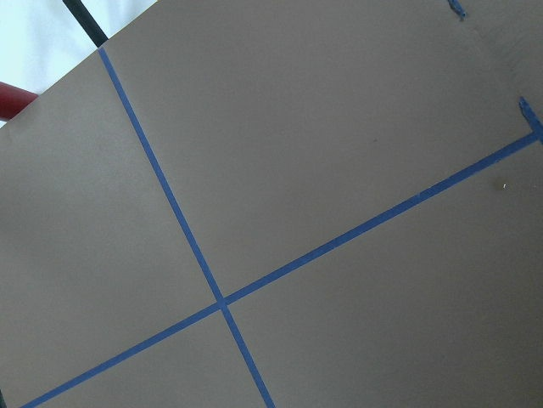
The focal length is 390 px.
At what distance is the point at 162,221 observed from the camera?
1.714 ft

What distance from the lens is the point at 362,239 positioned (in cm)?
44.7

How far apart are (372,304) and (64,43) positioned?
2.207ft

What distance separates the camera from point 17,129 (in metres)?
0.60

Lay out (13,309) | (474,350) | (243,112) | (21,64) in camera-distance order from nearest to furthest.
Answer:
(474,350), (243,112), (13,309), (21,64)

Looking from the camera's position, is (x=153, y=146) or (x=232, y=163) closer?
(x=232, y=163)

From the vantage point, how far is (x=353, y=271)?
1.472 feet

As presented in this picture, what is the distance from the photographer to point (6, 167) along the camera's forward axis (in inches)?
23.79

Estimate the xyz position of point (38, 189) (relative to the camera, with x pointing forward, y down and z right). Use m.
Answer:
(0.585, -0.026, -0.346)

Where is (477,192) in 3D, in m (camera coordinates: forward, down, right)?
(0.414, -0.015, 0.215)

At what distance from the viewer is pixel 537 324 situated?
394 mm

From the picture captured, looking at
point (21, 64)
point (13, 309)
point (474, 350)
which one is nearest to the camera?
point (474, 350)

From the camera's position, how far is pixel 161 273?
520mm

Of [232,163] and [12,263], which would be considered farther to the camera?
[12,263]

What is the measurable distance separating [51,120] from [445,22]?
1.779ft

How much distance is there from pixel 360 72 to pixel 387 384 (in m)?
0.35

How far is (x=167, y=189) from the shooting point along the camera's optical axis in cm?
52.2

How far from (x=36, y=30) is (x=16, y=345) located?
546mm

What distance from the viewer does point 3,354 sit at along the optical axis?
0.59 meters

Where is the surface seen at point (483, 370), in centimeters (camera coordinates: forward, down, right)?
(40.8, 17.0, 21.9)

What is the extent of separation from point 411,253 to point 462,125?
0.15 meters

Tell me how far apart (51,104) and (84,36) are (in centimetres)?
17.6

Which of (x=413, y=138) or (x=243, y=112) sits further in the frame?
(x=243, y=112)
